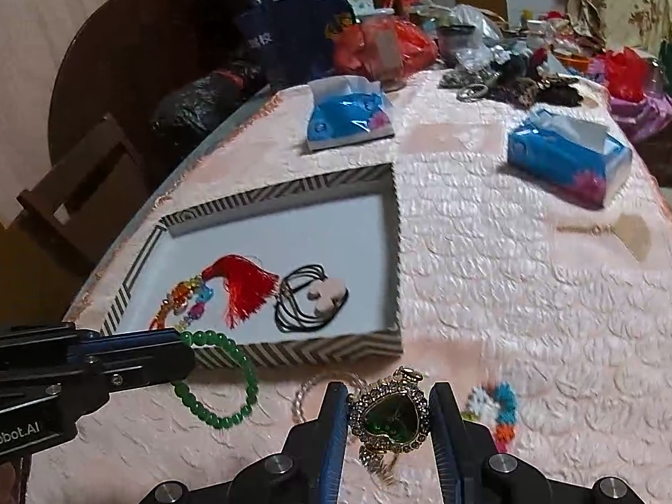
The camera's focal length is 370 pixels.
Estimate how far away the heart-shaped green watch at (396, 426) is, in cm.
12.3
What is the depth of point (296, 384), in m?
0.281
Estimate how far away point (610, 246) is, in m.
0.306
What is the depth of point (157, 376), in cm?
13.6
